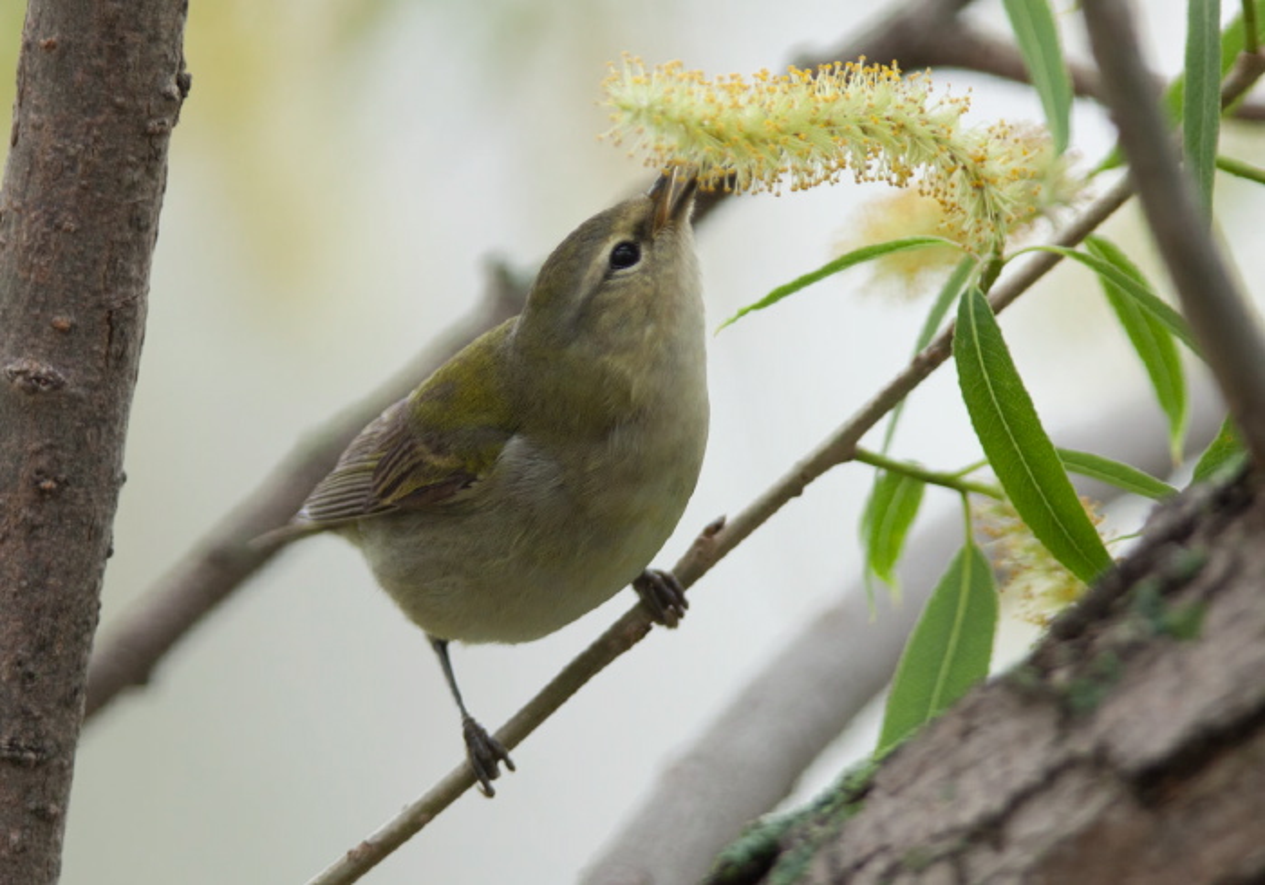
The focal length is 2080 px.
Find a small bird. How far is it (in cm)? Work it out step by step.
Position in the image: (543, 450)
Edges: (423, 629), (694, 179)
Span in pixels = √((694 − 423)² + (629 − 179)²) = 525 px
Real span ≈ 9.5 cm
Distance from the camera = focal length × real span ÷ span in pixels = 2080 × 9.5 ÷ 525 = 37.6 cm
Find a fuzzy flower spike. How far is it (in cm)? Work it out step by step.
Position in the image: (839, 139)
Edges: (608, 96), (1070, 186)
Span in pixels = √((1070 − 608)² + (186 − 96)²) = 471 px
Real span ≈ 6.3 cm
Distance from the camera = focal length × real span ÷ span in pixels = 2080 × 6.3 ÷ 471 = 27.8 cm
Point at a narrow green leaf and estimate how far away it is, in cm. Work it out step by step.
Position in the image: (1021, 441)
Edges: (960, 304), (1086, 582)
Span in pixels = √((1086 − 960)² + (582 − 304)²) = 305 px
Real span ≈ 4.0 cm
Distance from the camera = focal length × real span ÷ span in pixels = 2080 × 4.0 ÷ 305 = 27.3 cm
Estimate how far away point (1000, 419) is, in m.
0.28
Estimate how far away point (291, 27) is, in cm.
40.0
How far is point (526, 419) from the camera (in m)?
0.39
